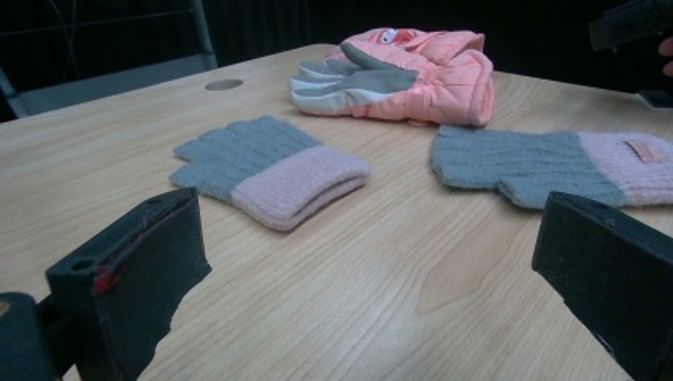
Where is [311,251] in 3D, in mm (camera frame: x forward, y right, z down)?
(185, -12, 33)

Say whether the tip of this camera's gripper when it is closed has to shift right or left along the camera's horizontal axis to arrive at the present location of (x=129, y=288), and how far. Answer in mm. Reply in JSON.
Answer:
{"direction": "left", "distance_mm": 50}

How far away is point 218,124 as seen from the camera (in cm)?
33.9

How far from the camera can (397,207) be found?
21.3 cm

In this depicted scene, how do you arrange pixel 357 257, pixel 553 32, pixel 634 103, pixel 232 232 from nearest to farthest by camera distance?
pixel 357 257 → pixel 232 232 → pixel 634 103 → pixel 553 32

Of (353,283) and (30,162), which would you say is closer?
(353,283)

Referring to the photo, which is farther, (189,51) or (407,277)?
(189,51)

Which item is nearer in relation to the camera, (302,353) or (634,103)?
(302,353)

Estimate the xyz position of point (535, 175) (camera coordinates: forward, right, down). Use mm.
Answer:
(221, 130, -9)

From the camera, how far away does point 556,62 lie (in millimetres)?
531

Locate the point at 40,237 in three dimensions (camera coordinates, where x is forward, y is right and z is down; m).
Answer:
(0.207, -0.179, 0.029)

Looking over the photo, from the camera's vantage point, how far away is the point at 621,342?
0.067 metres

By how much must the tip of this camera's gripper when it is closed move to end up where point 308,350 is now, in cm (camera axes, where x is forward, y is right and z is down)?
(2.5, -2.1, 5.8)

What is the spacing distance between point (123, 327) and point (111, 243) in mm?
16

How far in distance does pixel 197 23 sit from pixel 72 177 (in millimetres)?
1501

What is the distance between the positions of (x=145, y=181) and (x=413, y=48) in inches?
11.96

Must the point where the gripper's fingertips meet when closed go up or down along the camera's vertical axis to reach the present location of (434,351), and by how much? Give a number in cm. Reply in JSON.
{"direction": "down", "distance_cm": 5.7}

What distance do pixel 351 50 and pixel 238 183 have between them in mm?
201

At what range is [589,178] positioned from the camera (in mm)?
216

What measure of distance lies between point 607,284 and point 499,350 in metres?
0.078

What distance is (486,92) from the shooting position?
286 mm

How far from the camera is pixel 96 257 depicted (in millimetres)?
60

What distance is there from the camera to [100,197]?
241 millimetres

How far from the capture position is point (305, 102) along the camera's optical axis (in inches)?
13.07

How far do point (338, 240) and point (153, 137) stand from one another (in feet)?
0.761

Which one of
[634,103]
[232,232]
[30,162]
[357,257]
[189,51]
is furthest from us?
[189,51]

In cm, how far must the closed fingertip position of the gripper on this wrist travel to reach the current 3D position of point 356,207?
10.3
